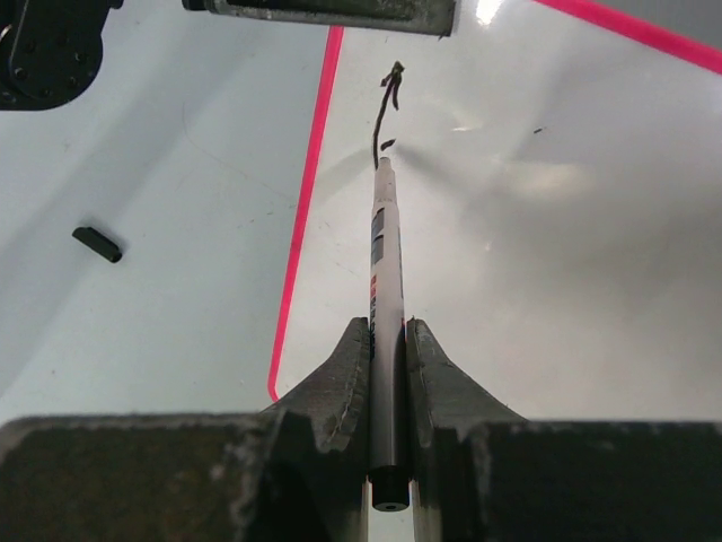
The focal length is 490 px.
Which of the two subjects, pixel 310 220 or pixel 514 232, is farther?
pixel 310 220

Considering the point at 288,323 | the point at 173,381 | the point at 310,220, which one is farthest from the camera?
the point at 173,381

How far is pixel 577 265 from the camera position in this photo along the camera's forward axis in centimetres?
19.9

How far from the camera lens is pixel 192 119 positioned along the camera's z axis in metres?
0.428

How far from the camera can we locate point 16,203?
16.85 inches

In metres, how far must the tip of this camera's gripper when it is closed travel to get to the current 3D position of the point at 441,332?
0.103

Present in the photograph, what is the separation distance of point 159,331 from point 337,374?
0.336 metres

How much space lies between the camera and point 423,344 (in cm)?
11.5

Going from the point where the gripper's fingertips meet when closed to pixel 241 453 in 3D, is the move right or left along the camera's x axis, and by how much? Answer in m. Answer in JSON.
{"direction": "left", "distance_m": 0.018}

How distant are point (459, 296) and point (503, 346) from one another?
3.4 centimetres

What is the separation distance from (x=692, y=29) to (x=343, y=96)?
1.280ft

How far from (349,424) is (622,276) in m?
0.162

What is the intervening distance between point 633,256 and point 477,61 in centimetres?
9.8

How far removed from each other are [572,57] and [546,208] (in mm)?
57

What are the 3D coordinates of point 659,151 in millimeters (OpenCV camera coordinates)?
(106, -42, 164)

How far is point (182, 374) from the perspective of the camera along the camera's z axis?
387 millimetres

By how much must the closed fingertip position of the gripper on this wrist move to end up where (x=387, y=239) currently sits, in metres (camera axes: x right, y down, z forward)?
(0.000, -0.028, 0.017)

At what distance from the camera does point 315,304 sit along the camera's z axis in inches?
10.63

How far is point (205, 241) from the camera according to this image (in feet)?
1.334

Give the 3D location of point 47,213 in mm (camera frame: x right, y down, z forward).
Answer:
(-263, -48, 423)

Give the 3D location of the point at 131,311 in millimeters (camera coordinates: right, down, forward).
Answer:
(-184, 32, 401)

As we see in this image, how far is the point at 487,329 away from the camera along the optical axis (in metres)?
0.234

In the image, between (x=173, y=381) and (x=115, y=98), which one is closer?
(x=173, y=381)

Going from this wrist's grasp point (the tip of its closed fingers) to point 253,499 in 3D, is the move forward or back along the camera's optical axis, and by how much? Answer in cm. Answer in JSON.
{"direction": "back", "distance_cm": 11.1}

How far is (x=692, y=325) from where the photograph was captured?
192mm

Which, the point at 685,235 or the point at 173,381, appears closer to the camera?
the point at 685,235

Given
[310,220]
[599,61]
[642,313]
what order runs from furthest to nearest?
[310,220] > [642,313] > [599,61]
